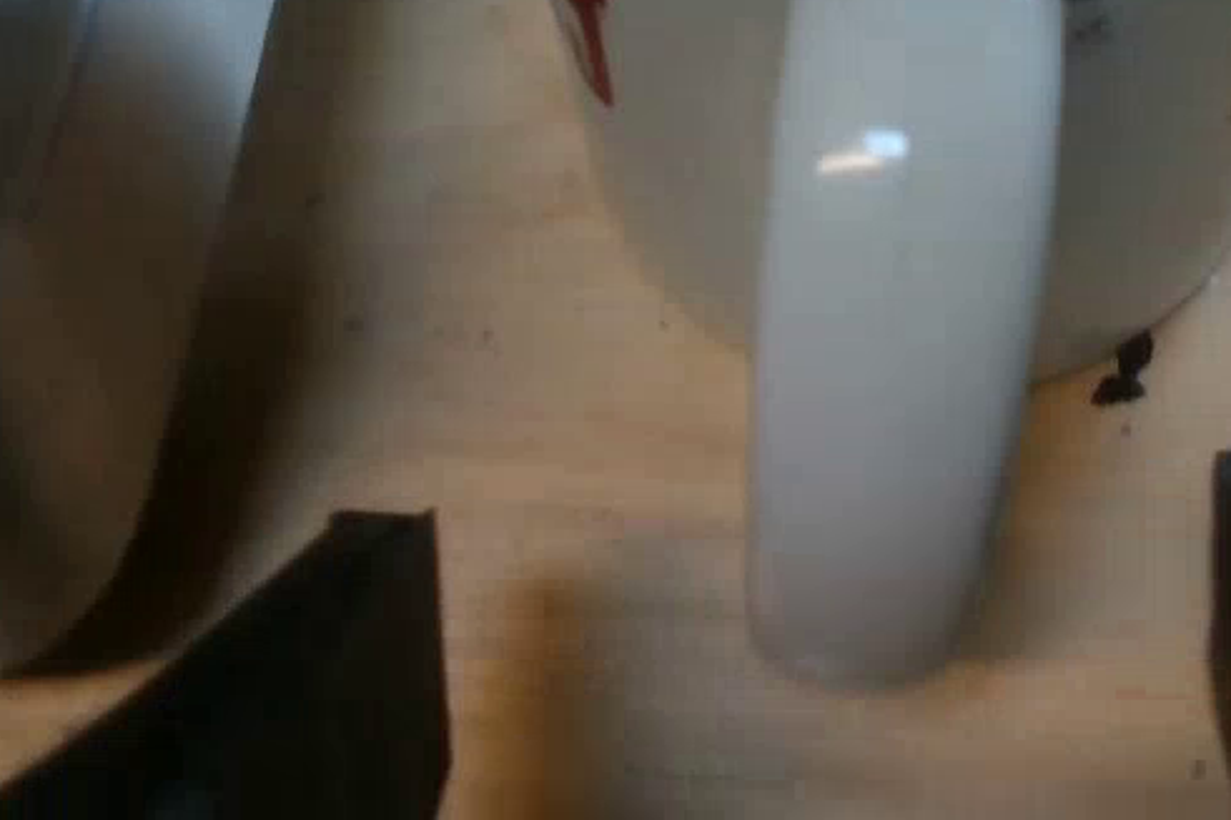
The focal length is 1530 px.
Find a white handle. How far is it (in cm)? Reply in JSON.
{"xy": [916, 124], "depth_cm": 8.7}
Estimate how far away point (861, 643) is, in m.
0.103
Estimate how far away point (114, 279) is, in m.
0.134
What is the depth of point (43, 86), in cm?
12.8
